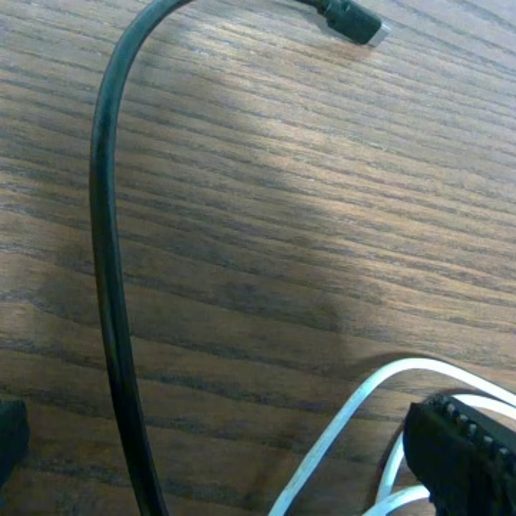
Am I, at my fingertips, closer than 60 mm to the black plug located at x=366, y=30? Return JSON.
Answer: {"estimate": false}
